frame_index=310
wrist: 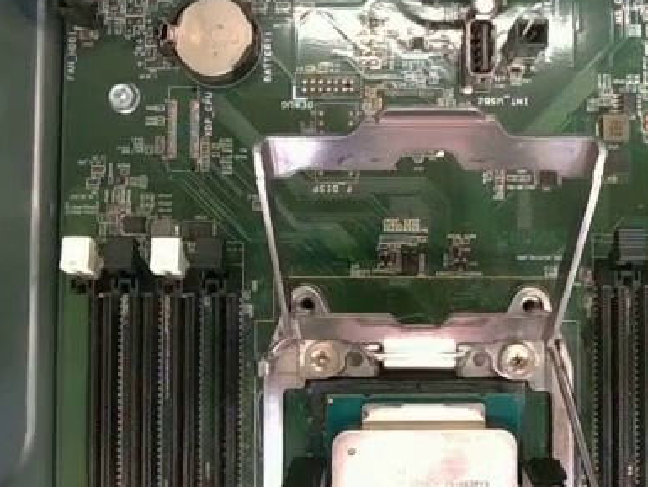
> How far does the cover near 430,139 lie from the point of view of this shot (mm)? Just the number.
159
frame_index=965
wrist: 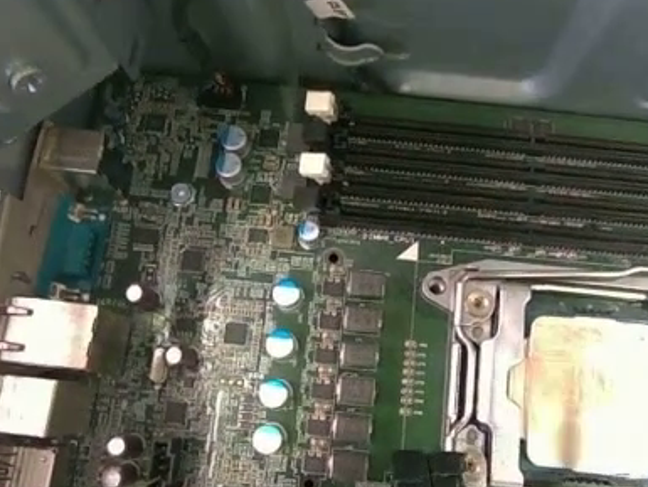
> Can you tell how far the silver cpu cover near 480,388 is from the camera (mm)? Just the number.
191
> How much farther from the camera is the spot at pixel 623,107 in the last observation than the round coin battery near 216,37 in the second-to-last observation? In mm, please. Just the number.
45
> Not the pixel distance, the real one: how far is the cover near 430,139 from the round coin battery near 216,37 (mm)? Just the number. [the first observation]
58
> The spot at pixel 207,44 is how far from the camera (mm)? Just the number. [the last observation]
201
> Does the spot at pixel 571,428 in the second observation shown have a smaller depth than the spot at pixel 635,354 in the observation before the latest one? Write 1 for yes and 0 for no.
0
